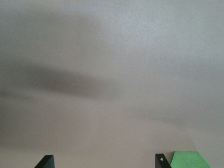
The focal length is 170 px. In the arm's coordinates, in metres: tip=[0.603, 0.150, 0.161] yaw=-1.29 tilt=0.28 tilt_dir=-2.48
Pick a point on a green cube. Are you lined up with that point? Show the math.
Green cube: at (193, 167)
Where the gripper would land: (100, 94)
Gap right in the image ~ 0.184 m
Gap up in the image ~ -0.157 m
Image right, in the arm's axes = (cos(yaw), sin(yaw)) = (cos(-1.29), sin(-1.29)) = (0.277, -0.961)
Image up, in the arm's axes = (-sin(yaw), cos(yaw)) = (0.961, 0.277)
Move = gap right * image right + gap up * image up = 0.184 * (0.277, -0.961) + (-0.157) * (0.961, 0.277) = (-0.100, -0.220) m
New position = tip + move = (0.603, 0.150) + (-0.100, -0.220) = (0.503, -0.070) m
Length of the move = sqrt((-0.100)**2 + (-0.220)**2) = 0.242 m
Lined up (within 0.02 m)? 0.242 >= 0.02, so no
